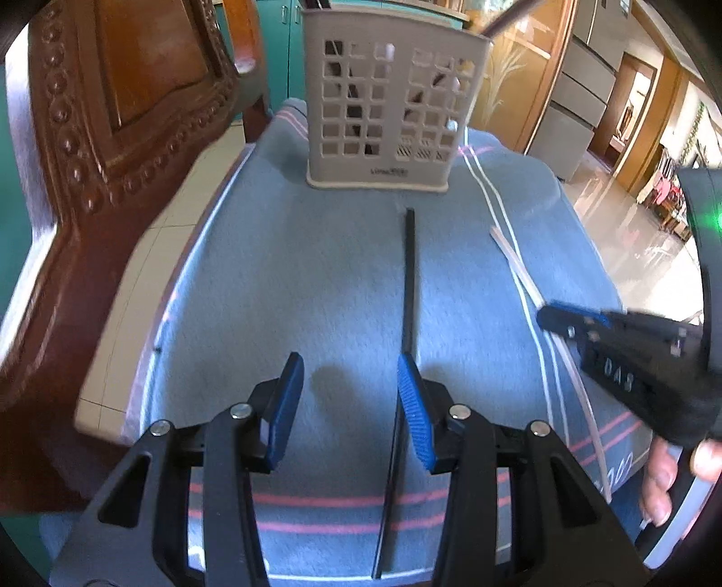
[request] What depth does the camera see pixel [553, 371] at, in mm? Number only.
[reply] 139
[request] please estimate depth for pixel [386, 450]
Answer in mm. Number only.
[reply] 114
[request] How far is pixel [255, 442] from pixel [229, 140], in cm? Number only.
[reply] 142.2
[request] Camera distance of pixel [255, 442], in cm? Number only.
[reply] 6.7
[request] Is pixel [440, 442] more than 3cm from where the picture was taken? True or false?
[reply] True.
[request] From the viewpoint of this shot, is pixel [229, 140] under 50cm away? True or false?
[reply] False.
